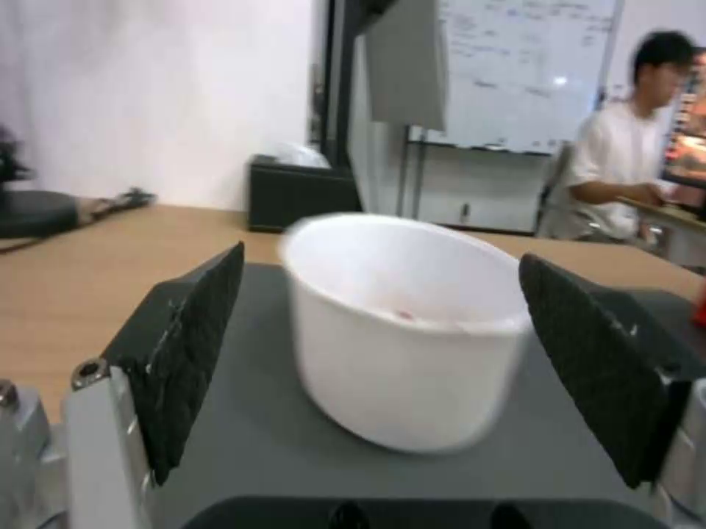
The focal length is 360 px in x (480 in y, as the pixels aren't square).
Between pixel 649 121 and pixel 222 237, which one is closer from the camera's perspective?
pixel 222 237

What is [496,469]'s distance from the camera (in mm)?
296

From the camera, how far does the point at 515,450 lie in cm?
31.6

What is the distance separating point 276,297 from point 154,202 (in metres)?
0.457

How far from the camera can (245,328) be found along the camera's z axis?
16.35 inches

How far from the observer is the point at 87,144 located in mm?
728

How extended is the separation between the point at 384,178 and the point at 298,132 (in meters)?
2.446

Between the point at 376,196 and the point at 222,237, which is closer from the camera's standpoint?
the point at 222,237

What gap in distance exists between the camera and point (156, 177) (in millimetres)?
765

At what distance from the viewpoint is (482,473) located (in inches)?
11.49

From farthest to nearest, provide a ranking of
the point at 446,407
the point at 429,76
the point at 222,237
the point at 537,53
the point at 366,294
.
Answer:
the point at 537,53
the point at 429,76
the point at 222,237
the point at 366,294
the point at 446,407

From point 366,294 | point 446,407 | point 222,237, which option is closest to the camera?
point 446,407

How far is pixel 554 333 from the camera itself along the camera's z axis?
109 mm

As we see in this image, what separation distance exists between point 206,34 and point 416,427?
2.327 ft

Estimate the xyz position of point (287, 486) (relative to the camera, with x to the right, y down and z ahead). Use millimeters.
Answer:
(-47, 120, 261)

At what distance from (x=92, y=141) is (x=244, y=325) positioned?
569 millimetres

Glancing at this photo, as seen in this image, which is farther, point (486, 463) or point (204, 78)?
point (204, 78)

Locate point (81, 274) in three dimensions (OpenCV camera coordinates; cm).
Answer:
(-36.3, 0.7, 47.7)

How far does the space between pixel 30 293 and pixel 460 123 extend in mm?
2937

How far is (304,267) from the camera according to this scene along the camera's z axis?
368mm

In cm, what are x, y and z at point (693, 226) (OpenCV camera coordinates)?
(125.1, -11.3, 129.5)

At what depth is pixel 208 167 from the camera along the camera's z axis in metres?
0.778
